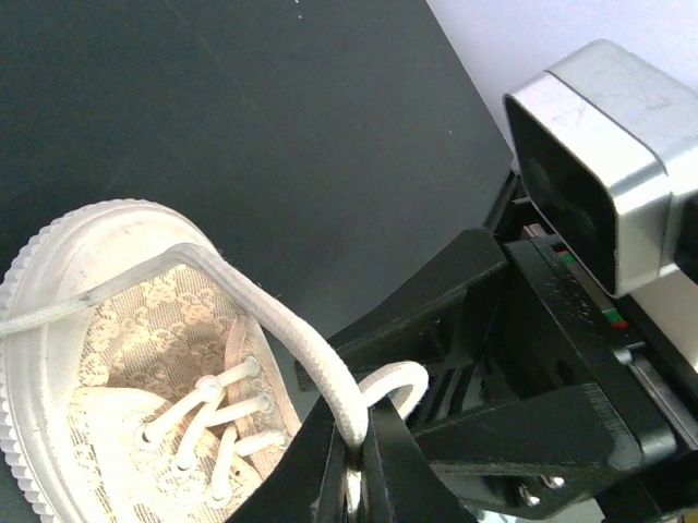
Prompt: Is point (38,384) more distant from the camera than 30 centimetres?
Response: no

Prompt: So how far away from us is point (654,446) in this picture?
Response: 9.7 centimetres

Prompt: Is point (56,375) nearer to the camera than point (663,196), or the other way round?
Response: point (663,196)

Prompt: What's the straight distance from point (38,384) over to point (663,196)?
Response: 17.2 centimetres

